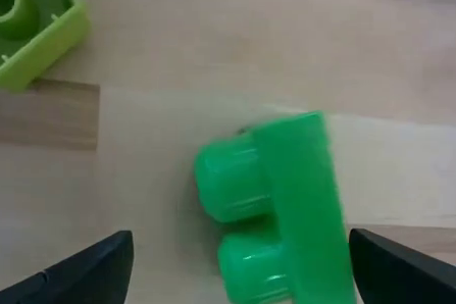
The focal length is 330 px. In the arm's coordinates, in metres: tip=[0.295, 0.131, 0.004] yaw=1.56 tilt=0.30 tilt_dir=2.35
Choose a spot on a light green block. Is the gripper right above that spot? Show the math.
Light green block: pixel (6, 34)
Going straight down, the gripper lands at: (243, 242)
Gap right in the picture ≈ -0.067 m
Gap up in the picture ≈ 0.062 m
Picture right, in the arm's axes = (cos(yaw), sin(yaw)) = (cos(1.56), sin(1.56)) = (0.011, 1.000)
Picture up, in the arm's axes = (-sin(yaw), cos(yaw)) = (-1.000, 0.011)
Move = gap right × picture right + gap up × picture up = -0.067 × (0.011, 1.000) + 0.062 × (-1.000, 0.011) = (-0.063, -0.066) m
New position = tip + move = (0.295, 0.131) + (-0.063, -0.066) = (0.232, 0.065) m
Distance to move = √((-0.063)² + (-0.066)²) = 0.091 m
Lined up (within 0.02 m)? 0.091 ≥ 0.02, so no
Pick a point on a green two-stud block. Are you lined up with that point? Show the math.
Green two-stud block: pixel (282, 222)
Going straight down, the gripper lands at: (243, 242)
Gap right in the picture ≈ 0.009 m
Gap up in the picture ≈ 0.009 m
Picture right, in the arm's axes = (cos(yaw), sin(yaw)) = (cos(1.56), sin(1.56)) = (0.011, 1.000)
Picture up, in the arm's axes = (-sin(yaw), cos(yaw)) = (-1.000, 0.011)
Move = gap right × picture right + gap up × picture up = 0.009 × (0.011, 1.000) + 0.009 × (-1.000, 0.011) = (-0.009, 0.009) m
New position = tip + move = (0.295, 0.131) + (-0.009, 0.009) = (0.286, 0.140) m
Distance to move = √((-0.009)² + 0.009²) = 0.013 m
Lined up (within 0.02 m)? 0.013 < 0.02, so yes
